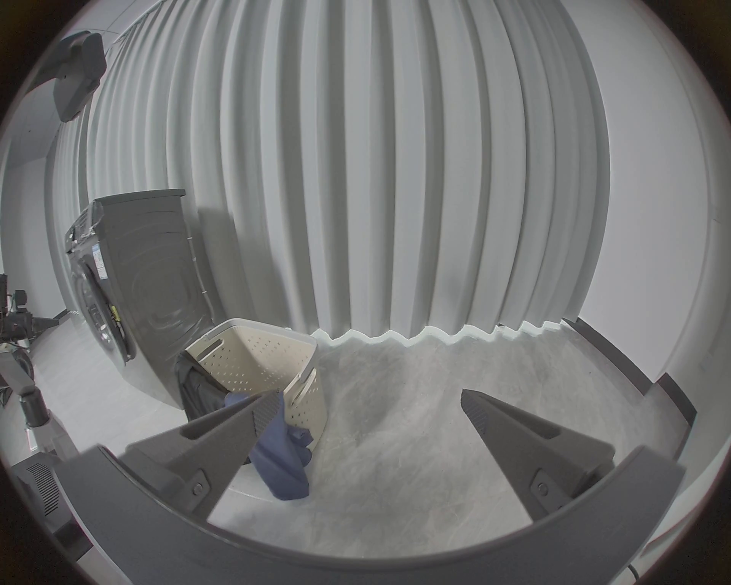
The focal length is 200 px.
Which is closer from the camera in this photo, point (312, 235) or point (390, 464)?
point (390, 464)

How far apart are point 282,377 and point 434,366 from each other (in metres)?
0.656

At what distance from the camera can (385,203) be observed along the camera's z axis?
2.609 ft

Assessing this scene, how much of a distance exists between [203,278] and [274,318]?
432 millimetres

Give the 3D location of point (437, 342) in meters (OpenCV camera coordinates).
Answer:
(0.386, 0.275, 1.022)

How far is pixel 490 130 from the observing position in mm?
644

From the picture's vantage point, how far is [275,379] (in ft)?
2.193

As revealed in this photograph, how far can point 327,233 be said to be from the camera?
0.815 m

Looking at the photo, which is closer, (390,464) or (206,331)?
(390,464)

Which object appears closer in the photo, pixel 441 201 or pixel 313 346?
pixel 313 346

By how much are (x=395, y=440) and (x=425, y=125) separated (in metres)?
1.145

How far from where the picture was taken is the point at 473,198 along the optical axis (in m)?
0.737

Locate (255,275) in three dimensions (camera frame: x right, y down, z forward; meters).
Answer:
(-0.551, -0.080, 0.911)

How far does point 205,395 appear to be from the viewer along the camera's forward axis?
1.168 ft

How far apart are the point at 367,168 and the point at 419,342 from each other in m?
0.875

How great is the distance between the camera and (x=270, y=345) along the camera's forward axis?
59.2 cm

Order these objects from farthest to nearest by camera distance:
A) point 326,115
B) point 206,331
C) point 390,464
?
point 206,331 > point 326,115 > point 390,464

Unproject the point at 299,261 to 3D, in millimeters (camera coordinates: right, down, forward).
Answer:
(-310, -144, 896)

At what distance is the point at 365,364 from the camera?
903 millimetres

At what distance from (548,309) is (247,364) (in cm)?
161.2

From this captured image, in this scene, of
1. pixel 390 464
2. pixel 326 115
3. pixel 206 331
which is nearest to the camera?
pixel 390 464

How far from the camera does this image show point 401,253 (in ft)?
2.929

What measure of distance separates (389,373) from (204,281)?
3.283ft
